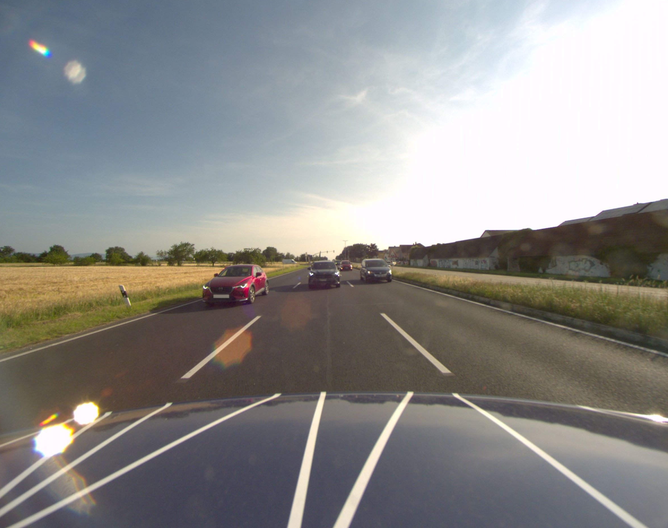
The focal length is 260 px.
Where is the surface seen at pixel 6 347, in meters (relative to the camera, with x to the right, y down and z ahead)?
(-7.32, 1.85, 5.42)

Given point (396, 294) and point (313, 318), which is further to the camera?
point (396, 294)

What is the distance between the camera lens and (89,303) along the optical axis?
10.1 meters

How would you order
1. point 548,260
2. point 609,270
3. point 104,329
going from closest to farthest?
point 104,329, point 609,270, point 548,260

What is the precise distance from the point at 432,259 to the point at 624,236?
4643 cm

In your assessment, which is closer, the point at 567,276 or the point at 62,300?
the point at 62,300

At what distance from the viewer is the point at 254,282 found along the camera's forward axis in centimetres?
1045

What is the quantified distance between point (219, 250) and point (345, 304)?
64.7 meters

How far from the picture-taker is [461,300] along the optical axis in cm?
1029

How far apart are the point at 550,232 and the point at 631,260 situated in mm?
13431

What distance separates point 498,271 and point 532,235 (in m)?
7.46

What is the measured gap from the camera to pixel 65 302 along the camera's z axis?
435 inches

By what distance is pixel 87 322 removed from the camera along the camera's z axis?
300 inches

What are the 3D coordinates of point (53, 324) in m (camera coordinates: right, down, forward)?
(-8.92, 1.92, 7.78)

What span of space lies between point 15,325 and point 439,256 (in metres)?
71.9

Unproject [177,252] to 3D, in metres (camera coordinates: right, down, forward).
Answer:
(-41.45, -3.02, 65.89)

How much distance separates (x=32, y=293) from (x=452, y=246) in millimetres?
69904

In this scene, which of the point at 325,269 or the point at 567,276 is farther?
the point at 567,276

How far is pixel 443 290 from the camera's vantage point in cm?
1224

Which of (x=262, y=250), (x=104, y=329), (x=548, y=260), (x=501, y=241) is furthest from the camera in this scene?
(x=262, y=250)

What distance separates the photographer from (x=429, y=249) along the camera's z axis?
8003 cm

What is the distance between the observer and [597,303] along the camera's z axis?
6304mm

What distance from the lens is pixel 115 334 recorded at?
6239 mm
